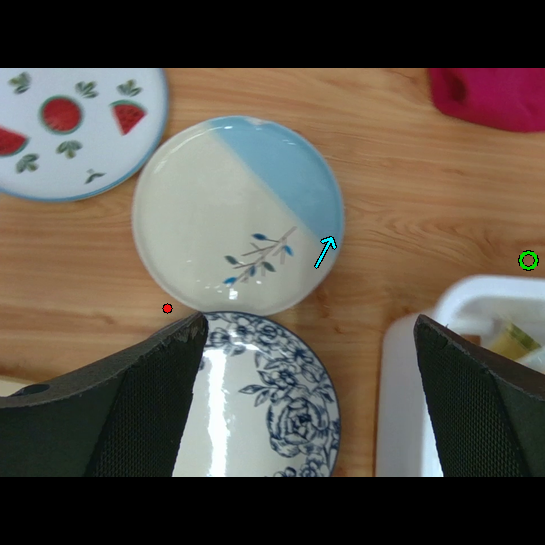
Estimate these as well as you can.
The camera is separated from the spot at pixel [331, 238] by 14.9 inches.
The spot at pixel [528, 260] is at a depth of 15.5 inches.
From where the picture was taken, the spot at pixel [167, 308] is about 14.8 inches away.
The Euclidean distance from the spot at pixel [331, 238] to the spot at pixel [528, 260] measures 9.3 inches.
